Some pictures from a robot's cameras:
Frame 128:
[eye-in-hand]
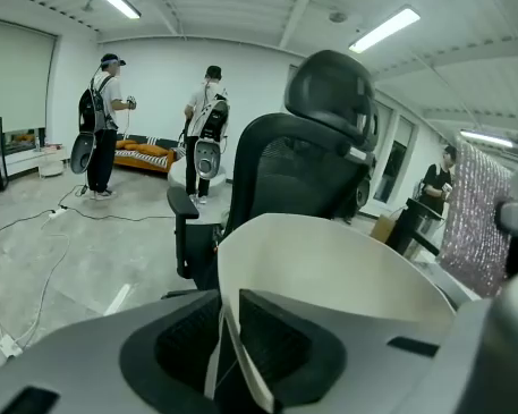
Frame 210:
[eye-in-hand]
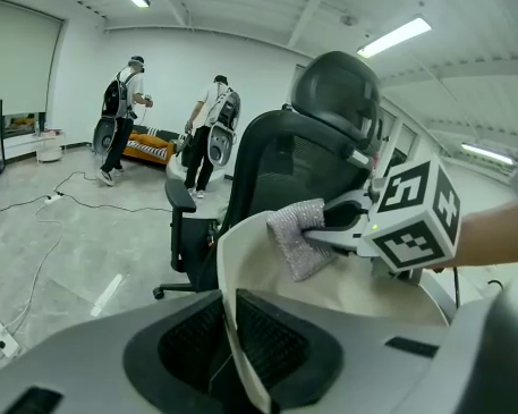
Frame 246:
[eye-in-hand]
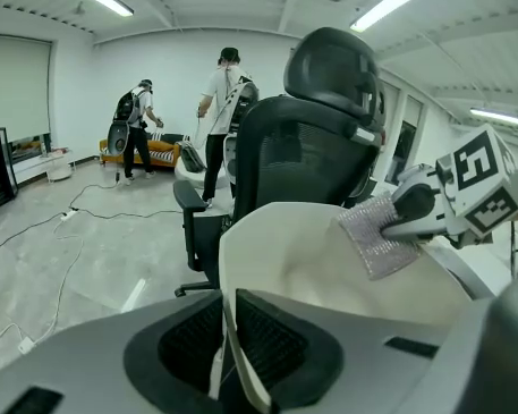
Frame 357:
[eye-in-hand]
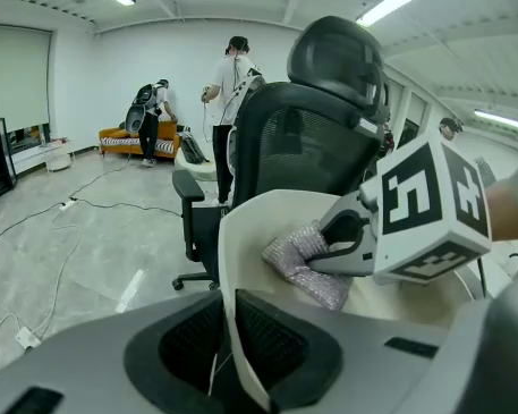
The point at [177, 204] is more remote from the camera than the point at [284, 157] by 132.0 centimeters.
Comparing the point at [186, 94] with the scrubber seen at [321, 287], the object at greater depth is the point at [186, 94].
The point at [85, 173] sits 171.5 centimeters from the camera.
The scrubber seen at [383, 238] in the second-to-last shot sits 24.3 centimeters from the camera.
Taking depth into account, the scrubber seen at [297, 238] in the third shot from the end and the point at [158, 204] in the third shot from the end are 182.3 centimeters apart.
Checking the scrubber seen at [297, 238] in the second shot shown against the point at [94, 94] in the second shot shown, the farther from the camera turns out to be the point at [94, 94] in the second shot shown.
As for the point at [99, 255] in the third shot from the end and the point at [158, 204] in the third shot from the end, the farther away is the point at [158, 204] in the third shot from the end.
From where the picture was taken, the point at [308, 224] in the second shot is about 26.7 centimeters away.
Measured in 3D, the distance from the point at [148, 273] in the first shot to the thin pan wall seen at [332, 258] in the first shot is 120.0 centimeters.
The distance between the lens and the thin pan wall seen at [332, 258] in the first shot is 24.7 centimeters.
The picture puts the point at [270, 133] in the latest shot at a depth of 28.5 centimeters.
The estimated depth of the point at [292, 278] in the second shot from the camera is 26.6 centimeters.
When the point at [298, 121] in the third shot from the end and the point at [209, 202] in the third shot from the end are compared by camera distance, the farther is the point at [209, 202] in the third shot from the end.
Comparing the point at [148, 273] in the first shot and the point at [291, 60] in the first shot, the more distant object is the point at [291, 60] in the first shot.
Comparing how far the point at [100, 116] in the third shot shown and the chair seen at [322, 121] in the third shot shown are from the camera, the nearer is the chair seen at [322, 121] in the third shot shown.
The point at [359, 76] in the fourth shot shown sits 29.4 centimeters from the camera.
